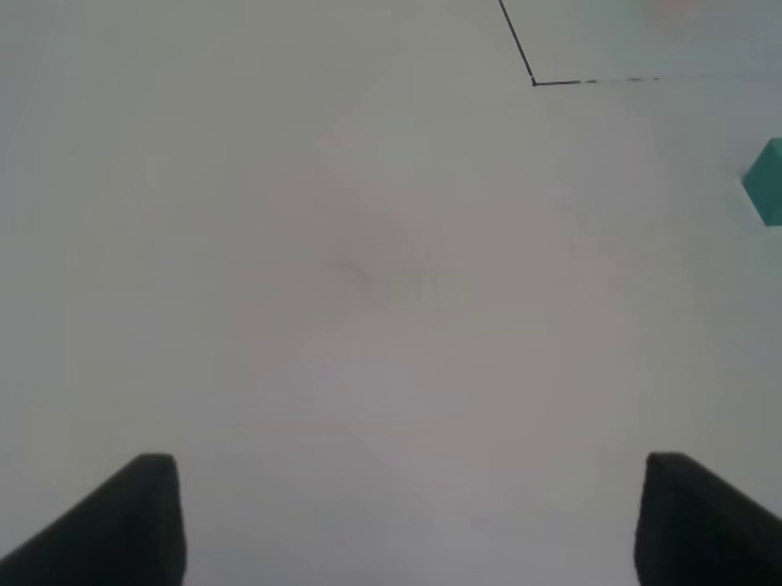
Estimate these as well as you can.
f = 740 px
Robot, how far forward along the tool axis is the black lines at column 534, row 82 from your fingertips, in centimeters? Digits only.
Answer:
44.0
left shift needed to align gripper with the black lines at column 534, row 82?
Answer:
no
For the gripper to line up with the black lines at column 534, row 82, what vertical move in the gripper frame is needed, in centimeters?
Answer:
up: 1.0
